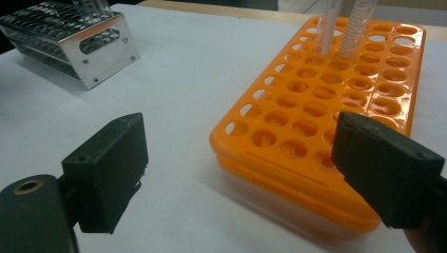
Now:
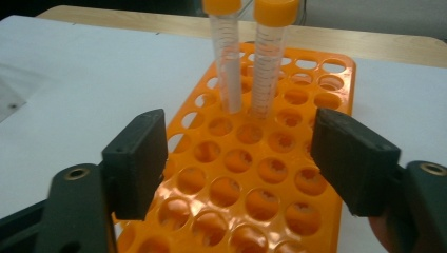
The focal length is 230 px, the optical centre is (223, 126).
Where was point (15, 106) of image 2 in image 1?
[134, 58]
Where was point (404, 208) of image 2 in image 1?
on the gripper
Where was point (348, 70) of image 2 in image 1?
[419, 33]
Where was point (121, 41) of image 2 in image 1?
[209, 22]
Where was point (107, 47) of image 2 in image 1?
[197, 26]
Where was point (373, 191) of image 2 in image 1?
on the gripper
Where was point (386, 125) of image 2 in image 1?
out of view
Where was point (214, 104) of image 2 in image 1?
[307, 50]
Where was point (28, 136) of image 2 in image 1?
[146, 77]
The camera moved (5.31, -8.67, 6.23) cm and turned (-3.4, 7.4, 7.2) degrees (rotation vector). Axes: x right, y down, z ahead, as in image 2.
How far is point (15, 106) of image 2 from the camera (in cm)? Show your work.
Same point in image 1: (134, 58)
Lens distortion: small
Without the rotation = (134, 58) rotated by (3.4, -7.4, -7.2) degrees = (86, 53)
Parallax in x = 86 − 15 = 71 px
Pixels from centre = 86 − 223 = -137 px
Depth = (focal length × move right − pixels from centre × move ahead) ÷ parallax = (230 × 5.31 − (-137) × 6.23) ÷ 71 = (1221.3 − (-853.51)) ÷ 71 = 2074.81 ÷ 71 = 29.2 cm
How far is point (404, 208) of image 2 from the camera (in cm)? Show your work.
Same point in image 1: it moves with the camera, so can't triangulate
Depth by eye ≈ 6.3 cm
